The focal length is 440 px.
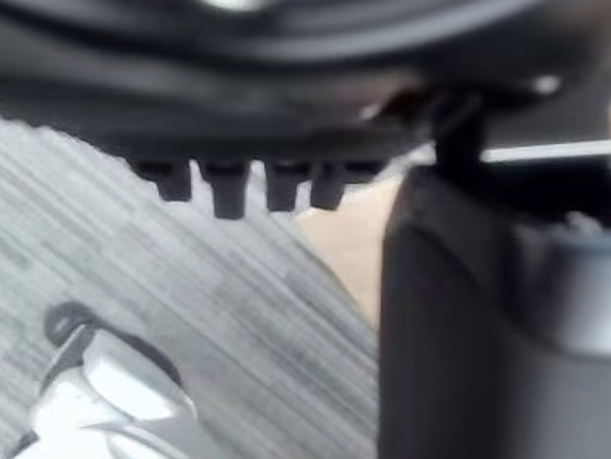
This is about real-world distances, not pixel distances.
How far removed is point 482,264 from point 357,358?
671mm

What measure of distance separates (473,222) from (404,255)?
0.01 m

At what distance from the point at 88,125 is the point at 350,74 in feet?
0.12

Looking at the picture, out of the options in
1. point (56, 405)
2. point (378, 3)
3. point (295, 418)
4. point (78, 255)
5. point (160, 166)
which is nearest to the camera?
point (378, 3)

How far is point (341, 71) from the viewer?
4.8cm

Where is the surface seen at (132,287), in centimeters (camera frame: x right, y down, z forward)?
(-24.0, 8.3, 58.6)

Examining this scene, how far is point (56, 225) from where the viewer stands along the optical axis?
558mm

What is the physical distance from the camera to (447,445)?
54mm

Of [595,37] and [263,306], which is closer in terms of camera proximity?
[595,37]

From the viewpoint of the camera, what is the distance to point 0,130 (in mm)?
546

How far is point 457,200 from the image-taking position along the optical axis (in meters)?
0.06

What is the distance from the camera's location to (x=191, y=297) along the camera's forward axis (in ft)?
2.02

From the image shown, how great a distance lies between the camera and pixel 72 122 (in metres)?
0.06

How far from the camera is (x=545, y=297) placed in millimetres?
58

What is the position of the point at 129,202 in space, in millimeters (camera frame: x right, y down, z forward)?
(-248, -37, 599)

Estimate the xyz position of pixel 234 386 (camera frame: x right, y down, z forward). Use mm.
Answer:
(-103, 230, 623)

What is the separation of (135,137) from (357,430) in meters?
0.71

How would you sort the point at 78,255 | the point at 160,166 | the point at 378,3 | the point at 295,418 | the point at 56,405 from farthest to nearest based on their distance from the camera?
the point at 295,418 → the point at 78,255 → the point at 56,405 → the point at 160,166 → the point at 378,3

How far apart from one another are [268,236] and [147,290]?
0.20 m

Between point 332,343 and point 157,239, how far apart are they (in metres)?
0.31

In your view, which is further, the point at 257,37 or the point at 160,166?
the point at 160,166

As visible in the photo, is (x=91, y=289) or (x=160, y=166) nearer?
(x=160, y=166)

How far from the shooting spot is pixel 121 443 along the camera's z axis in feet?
0.52
